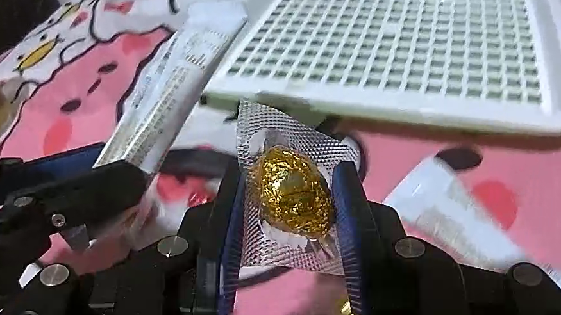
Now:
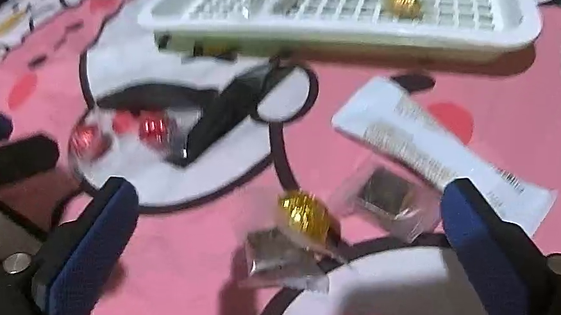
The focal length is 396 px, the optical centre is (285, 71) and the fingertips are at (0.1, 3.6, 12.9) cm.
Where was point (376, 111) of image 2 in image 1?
[428, 198]
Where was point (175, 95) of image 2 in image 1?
[221, 164]
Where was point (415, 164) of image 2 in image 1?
[464, 256]
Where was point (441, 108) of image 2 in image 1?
[487, 188]
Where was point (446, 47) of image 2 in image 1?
[499, 129]
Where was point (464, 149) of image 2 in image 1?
[508, 238]
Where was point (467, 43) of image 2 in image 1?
[520, 126]
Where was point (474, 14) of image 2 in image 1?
[521, 80]
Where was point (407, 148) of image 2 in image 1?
[457, 240]
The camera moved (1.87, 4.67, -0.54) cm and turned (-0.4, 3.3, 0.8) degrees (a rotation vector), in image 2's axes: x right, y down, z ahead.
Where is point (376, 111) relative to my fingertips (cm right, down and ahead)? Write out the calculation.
Same point in image 1: (428, 198)
Lens distortion: too large to triangulate
Estimated depth ≈ 21.8 cm
Right of the camera = (x - centre x) · depth / focal length = (376 - 285) · 21.8 / 396 = 5.0 cm
Down from the camera = (y - centre y) · depth / focal length = (111 - 71) · 21.8 / 396 = 2.2 cm
From the fingertips = (right, down, depth) - fingertips = (5.0, 2.2, 21.8) - (0.1, 3.6, 12.9) = (4.9, -1.4, 8.9) cm
Would the fingertips close on that exact spot? no
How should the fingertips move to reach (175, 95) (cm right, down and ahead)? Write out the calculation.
Same point in image 1: (221, 164)
Lens distortion: small
With the camera's turn undone = (221, 164) rotated by (0.4, -3.3, -0.8) degrees = (199, 163)
Shift in y = 163 - 95 = 68 px
Pixels from centre = 163 - 71 = 92 px
Depth = (focal length · move down - pixels from centre · move ahead) / shift = (396 · 4.67 - 92 · (-0.54)) / 68 = (1849.32 - (-49.68)) / 68 = 1899 / 68 = 27.9 cm
Right of the camera ≈ -7.9 cm
Down from the camera ≈ 1.8 cm
From the fingertips = (right, down, depth) - fingertips = (-7.9, 1.8, 27.9) - (0.1, 3.6, 12.9) = (-8.0, -1.8, 15.0) cm
Would the fingertips close on that exact spot? no
